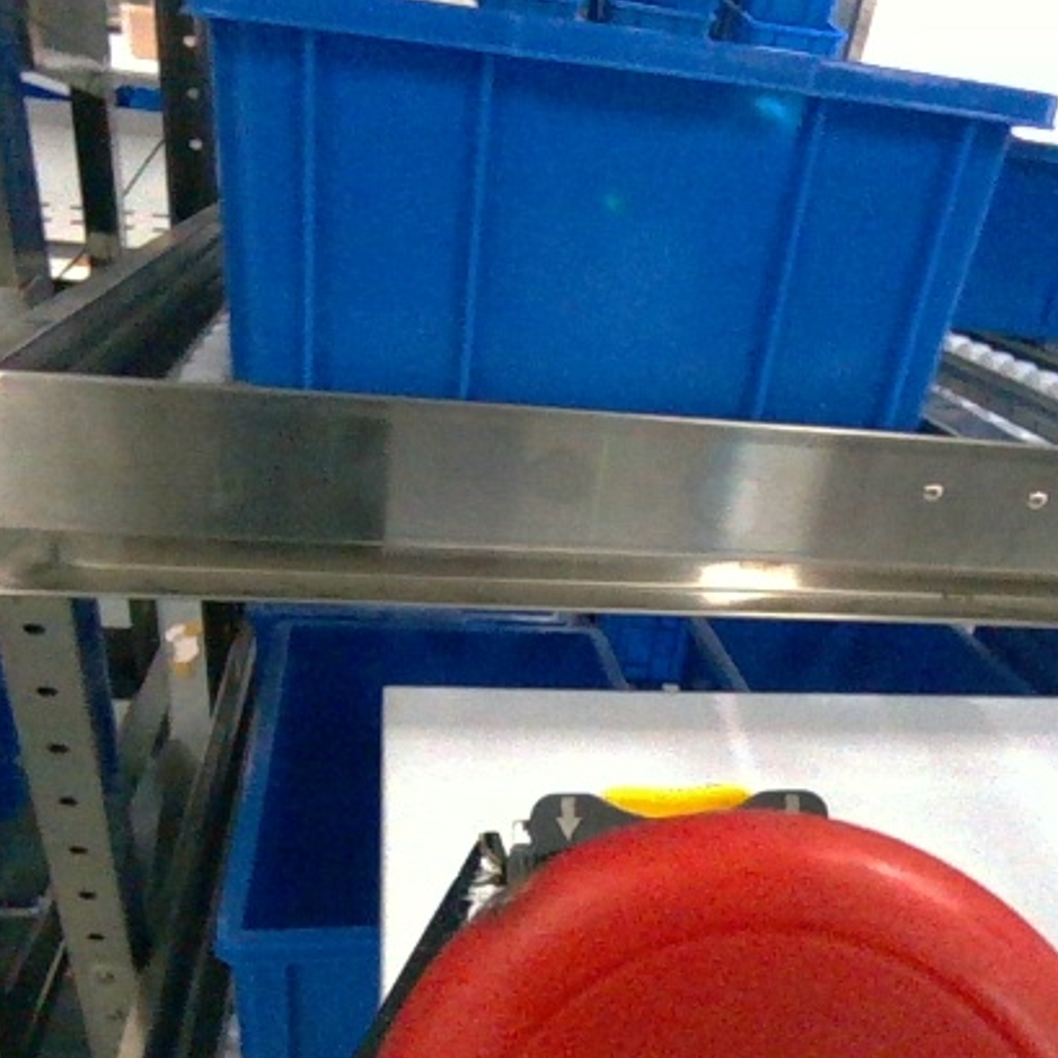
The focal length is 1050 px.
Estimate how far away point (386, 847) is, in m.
0.464
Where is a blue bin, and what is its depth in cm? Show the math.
Pixel: (505, 208)
Edges: (223, 181), (976, 235)
Size in pixels = √((976 - 223)² + (235 - 181)²) = 755 px
Actual size ≈ 32.1 cm
Distance from the camera = focal length × actual size / size in pixels = 1050 × 32.1 / 755 = 44.6 cm
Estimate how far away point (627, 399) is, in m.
0.471
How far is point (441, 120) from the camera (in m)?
0.395
